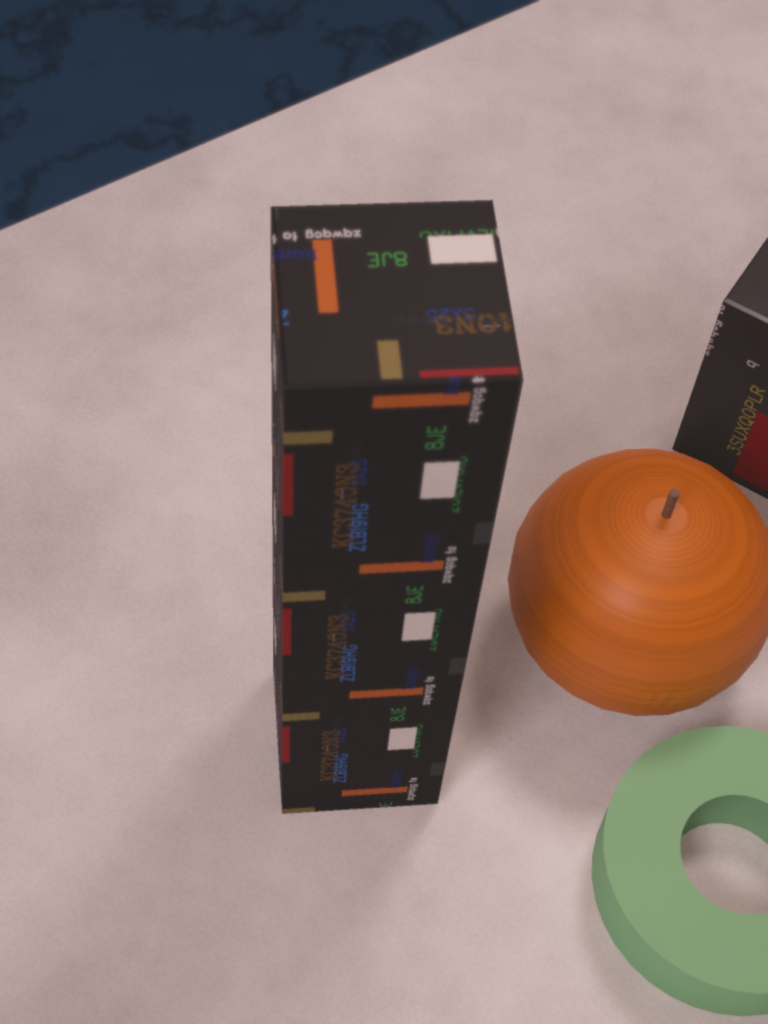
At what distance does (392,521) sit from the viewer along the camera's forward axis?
32.2 cm

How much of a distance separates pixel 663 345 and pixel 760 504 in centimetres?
6.5

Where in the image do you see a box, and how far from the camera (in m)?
(382, 486), 0.311 m

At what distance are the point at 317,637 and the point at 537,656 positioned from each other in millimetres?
97

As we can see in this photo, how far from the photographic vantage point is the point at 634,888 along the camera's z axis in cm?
41.3

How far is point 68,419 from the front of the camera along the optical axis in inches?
19.88

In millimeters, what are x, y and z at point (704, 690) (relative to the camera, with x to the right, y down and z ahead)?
(82, 46, 426)

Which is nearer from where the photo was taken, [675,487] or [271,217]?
[271,217]

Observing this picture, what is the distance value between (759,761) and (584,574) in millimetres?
71

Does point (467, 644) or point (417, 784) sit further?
point (417, 784)

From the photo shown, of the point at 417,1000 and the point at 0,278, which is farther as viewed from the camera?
the point at 0,278

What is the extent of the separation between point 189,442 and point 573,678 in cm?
14.6

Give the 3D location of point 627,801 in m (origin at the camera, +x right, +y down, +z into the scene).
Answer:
(0.063, 0.074, 0.425)

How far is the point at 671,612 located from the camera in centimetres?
41.1

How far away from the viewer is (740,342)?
45.9 cm

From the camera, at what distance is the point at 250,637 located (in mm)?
467

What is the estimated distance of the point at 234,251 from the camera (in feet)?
1.789

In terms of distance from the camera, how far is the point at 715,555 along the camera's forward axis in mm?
414
